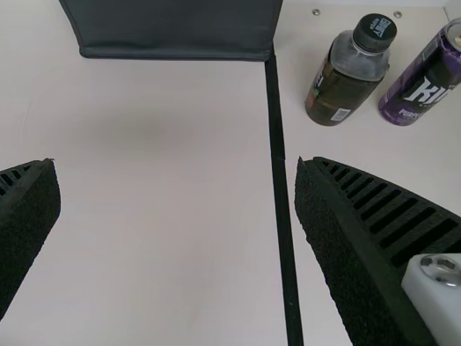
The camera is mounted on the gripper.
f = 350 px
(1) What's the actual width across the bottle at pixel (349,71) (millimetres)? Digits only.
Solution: 66
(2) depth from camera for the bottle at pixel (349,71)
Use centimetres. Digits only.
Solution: 38.7
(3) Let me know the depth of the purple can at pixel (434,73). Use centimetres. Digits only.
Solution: 39.6
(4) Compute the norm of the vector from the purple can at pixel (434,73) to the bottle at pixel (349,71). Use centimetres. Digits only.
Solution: 10.3
